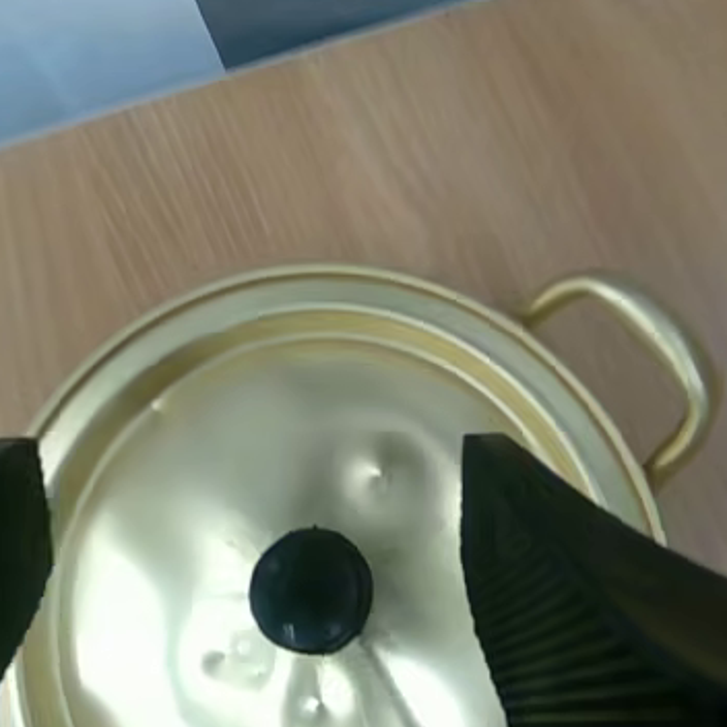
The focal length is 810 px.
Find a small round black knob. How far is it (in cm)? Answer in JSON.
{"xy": [312, 587], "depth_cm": 16.8}
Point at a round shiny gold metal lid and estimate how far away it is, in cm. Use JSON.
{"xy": [279, 401], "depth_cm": 21.5}
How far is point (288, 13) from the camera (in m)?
0.321
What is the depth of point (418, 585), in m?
0.189
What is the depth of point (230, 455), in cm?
21.0
